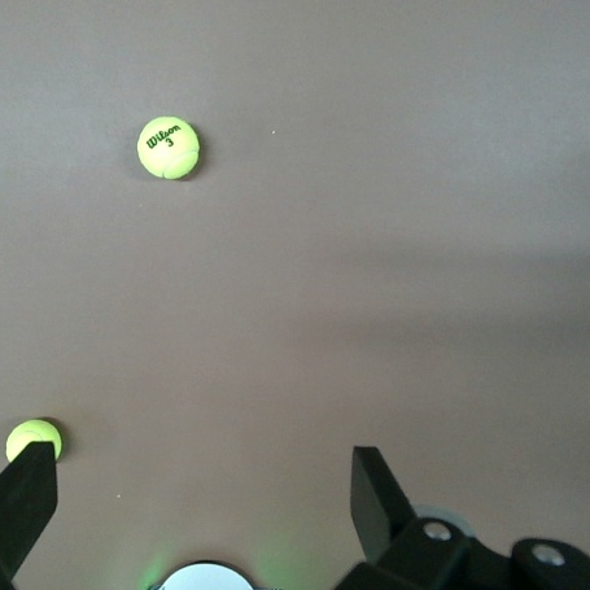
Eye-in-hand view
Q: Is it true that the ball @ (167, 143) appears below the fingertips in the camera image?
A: no
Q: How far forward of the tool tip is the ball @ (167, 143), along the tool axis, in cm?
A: 39.9
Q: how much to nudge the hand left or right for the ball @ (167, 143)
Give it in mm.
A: left: 65
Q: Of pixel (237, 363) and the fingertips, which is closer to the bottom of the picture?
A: the fingertips
